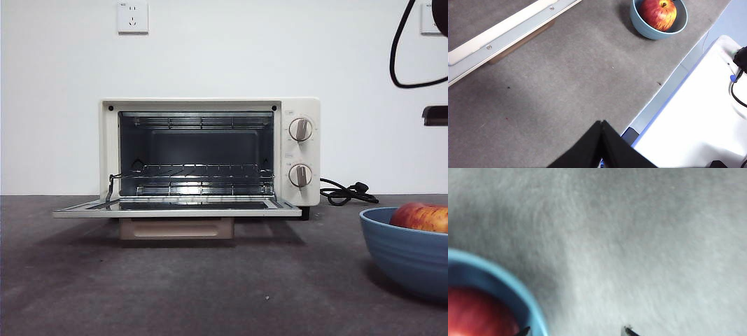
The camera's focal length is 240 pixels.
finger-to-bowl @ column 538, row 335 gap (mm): 34
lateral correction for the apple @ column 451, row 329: left
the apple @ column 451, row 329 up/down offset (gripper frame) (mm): up 7
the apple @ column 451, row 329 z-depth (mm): 124
